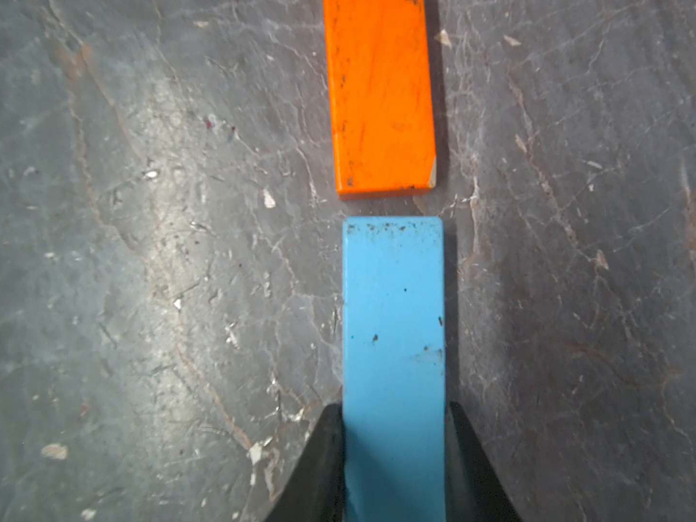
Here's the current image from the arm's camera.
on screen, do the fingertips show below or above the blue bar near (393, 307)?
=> Below.
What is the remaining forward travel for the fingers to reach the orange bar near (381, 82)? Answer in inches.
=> ~1.5 inches.
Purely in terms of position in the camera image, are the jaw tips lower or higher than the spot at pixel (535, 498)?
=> Higher.
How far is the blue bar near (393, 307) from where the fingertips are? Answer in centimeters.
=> ~3.6 centimeters.
